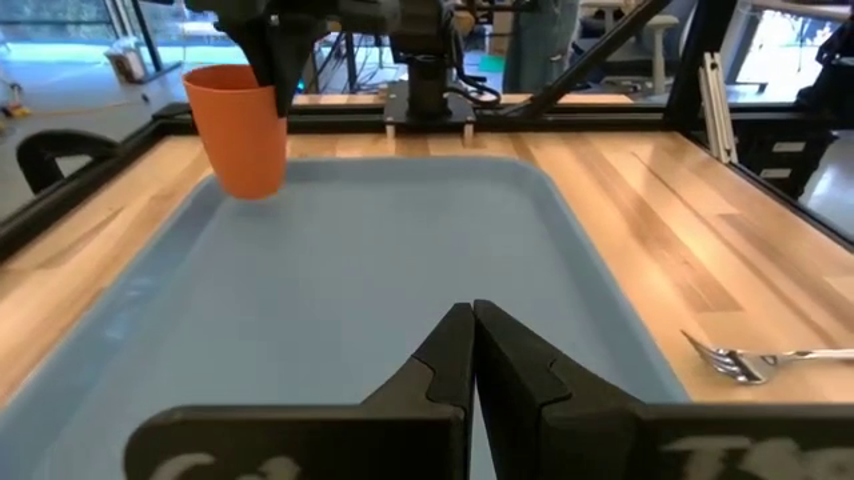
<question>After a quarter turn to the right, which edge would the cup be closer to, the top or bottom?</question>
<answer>top</answer>
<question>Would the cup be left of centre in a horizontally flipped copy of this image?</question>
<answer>no</answer>
